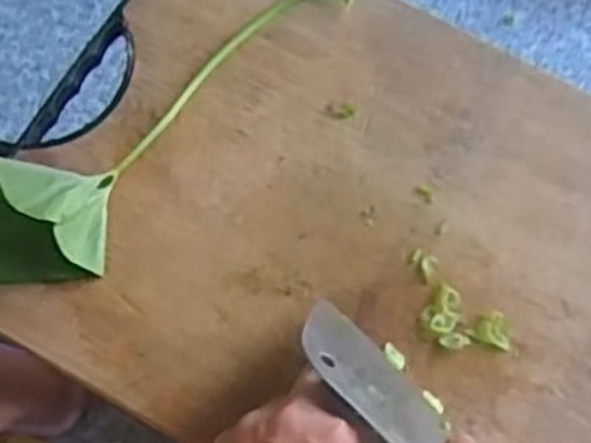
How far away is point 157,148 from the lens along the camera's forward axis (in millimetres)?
533

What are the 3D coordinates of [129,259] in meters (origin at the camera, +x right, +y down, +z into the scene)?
(-0.093, 0.023, 0.509)

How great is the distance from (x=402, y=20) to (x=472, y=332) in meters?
0.202

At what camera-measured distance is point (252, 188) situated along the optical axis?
52.8cm

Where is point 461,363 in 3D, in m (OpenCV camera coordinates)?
(0.091, 0.078, 0.486)

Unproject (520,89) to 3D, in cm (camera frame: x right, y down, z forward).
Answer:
(13.6, -7.8, 55.0)

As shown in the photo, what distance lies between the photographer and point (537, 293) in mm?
501

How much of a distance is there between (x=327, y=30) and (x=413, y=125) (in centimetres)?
8.2

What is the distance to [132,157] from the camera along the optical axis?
529mm

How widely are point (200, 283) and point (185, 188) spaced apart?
0.058 meters

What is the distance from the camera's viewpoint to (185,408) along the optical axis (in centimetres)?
48.0

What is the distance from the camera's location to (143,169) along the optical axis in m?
0.528

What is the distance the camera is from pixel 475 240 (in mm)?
514

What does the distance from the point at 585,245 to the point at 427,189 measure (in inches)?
3.75

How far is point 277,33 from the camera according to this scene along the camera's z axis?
56.5 centimetres

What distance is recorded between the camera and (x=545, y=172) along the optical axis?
0.530 metres

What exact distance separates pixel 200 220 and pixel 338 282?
87 mm
